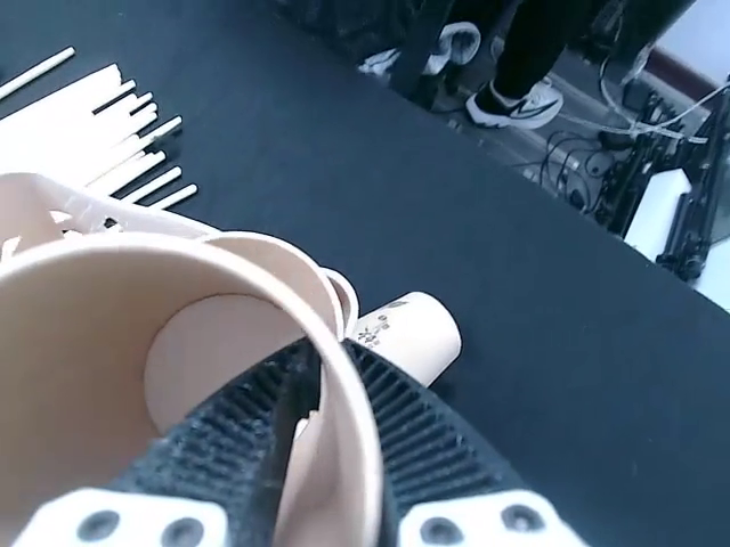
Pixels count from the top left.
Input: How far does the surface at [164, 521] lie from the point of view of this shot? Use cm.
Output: ~7.4 centimetres.
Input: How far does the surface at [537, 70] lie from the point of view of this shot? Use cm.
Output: ~105.4 centimetres.
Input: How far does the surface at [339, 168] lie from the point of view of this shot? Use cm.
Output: ~40.6 centimetres.
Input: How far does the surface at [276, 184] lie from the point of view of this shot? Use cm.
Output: ~39.1 centimetres.
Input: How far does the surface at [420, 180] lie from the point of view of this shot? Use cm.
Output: ~41.5 centimetres.
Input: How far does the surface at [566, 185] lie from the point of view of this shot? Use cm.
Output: ~118.1 centimetres.
